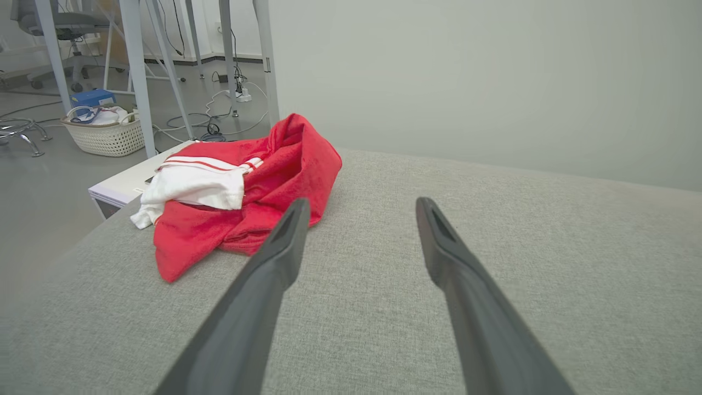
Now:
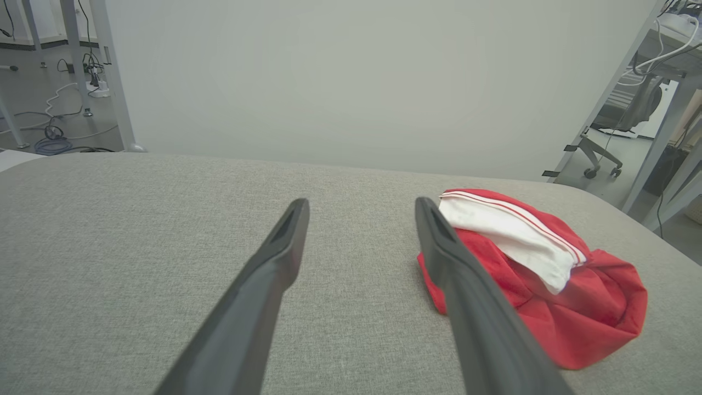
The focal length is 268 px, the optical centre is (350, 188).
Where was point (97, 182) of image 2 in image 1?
hidden
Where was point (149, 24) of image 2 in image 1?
[302, 37]
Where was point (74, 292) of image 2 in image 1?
hidden
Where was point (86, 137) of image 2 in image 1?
[234, 134]
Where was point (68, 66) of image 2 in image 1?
[220, 76]
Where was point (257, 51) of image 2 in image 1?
[388, 54]
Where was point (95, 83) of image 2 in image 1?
[239, 90]
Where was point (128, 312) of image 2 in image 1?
[315, 259]
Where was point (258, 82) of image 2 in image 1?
[386, 82]
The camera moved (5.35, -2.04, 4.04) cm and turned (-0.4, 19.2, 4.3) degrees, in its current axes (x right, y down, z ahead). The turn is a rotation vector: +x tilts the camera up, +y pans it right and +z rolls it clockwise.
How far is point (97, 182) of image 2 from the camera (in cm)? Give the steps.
Match in image 1: hidden, so can't triangulate
Estimated depth ≈ 30.7 cm
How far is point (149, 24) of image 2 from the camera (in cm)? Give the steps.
Match in image 1: (302, 37)
Lens distortion: too large to triangulate
Estimated depth ≈ 48.2 cm
